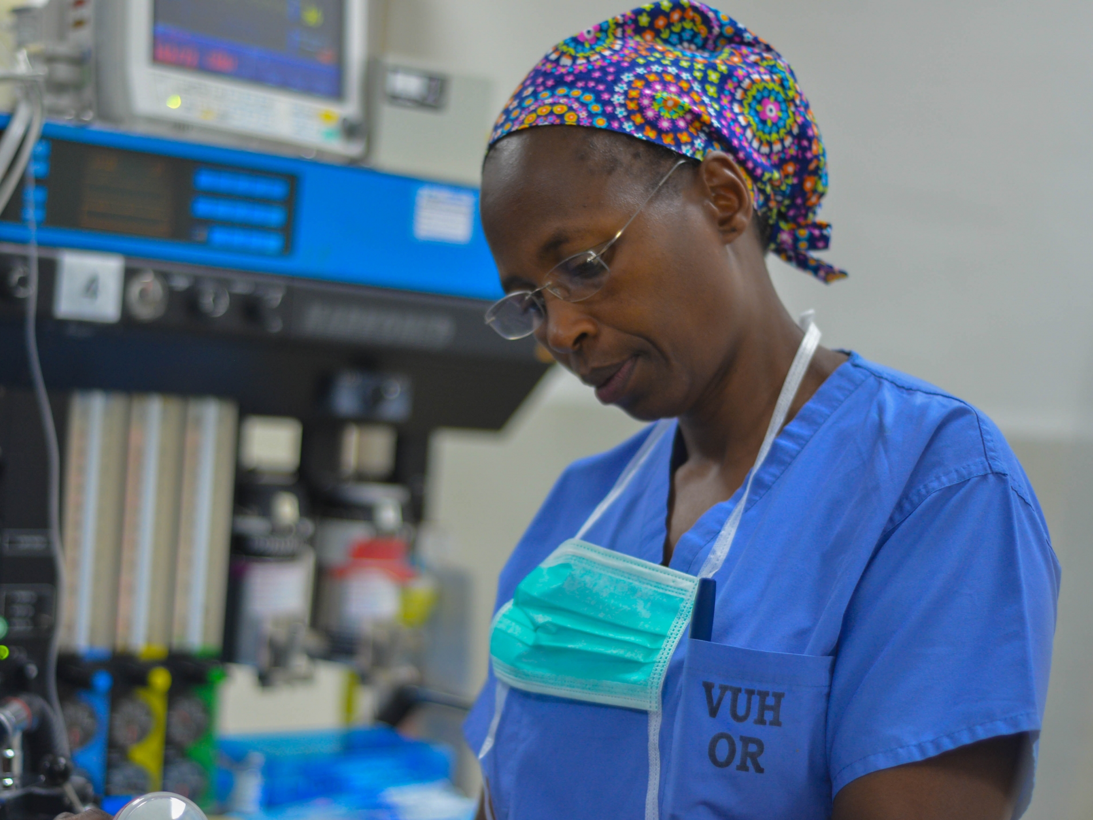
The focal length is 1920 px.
Prompt: What distance is the green surgical mask from the camera at in mm? Tell me briefly.
Response: 1163 millimetres from the camera.

Prompt: The eyeglasses are how far from the camera in mm? Tell me briefly.
Response: 1149 millimetres or so.

Prompt: Give me the longest visible dimension of the eyeglasses. (in mm) Tell me briefly.
Response: Probably 155 millimetres.

Prompt: Estimate the true distance between the eyeglasses @ (561,282) and the green surgical mask @ (592,628). (in mm) Tell me briefly.
Response: Somewhere around 210 millimetres.

